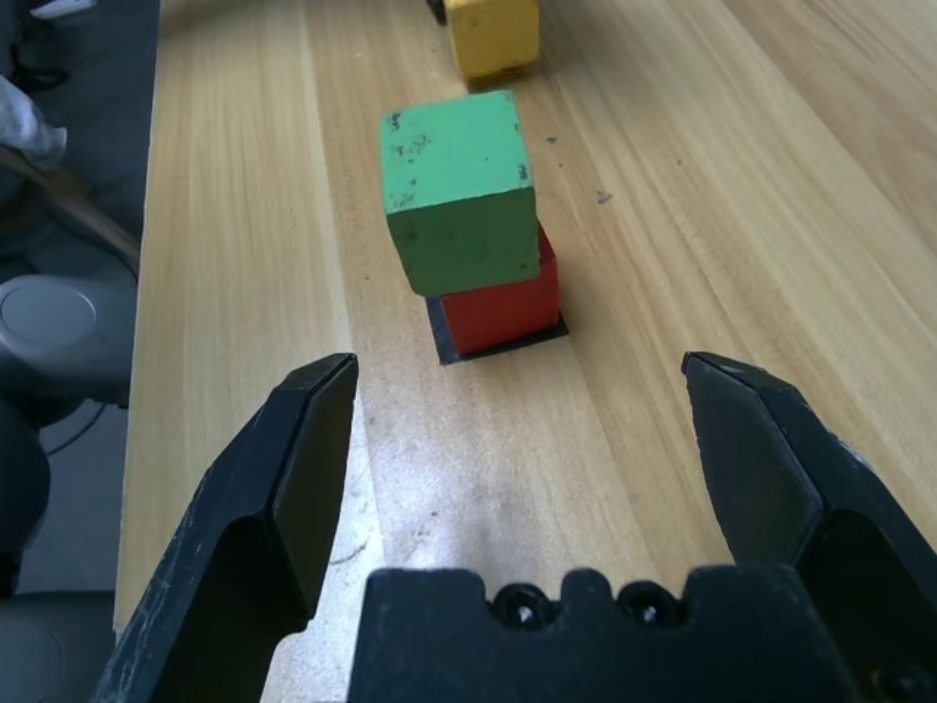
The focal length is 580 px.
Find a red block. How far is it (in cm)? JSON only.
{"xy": [492, 315], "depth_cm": 20.0}
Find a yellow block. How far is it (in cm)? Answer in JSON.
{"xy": [495, 32], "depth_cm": 27.6}
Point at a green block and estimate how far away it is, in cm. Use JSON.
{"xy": [460, 208], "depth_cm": 15.5}
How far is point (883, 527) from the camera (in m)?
0.072
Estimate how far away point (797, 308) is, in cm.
20.7
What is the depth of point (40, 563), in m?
1.026
